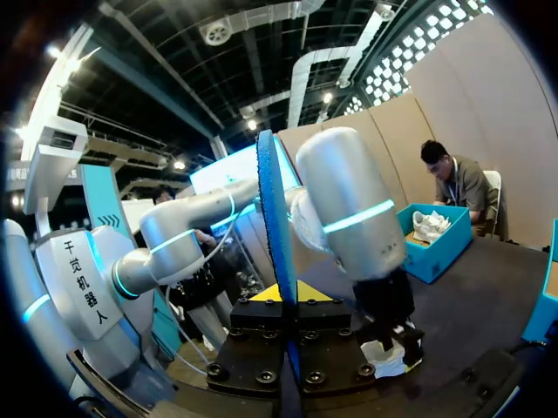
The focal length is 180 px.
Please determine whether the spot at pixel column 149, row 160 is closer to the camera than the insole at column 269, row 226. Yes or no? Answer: No
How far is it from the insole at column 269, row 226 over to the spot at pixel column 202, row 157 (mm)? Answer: The distance is about 6384 millimetres.
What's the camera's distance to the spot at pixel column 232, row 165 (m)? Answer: 1.801 metres or so.
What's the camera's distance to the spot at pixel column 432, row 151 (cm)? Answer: That's 91.3 centimetres.
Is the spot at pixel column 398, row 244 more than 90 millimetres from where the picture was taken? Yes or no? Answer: Yes
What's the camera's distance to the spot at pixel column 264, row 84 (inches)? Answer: It's about 158.0 inches away.
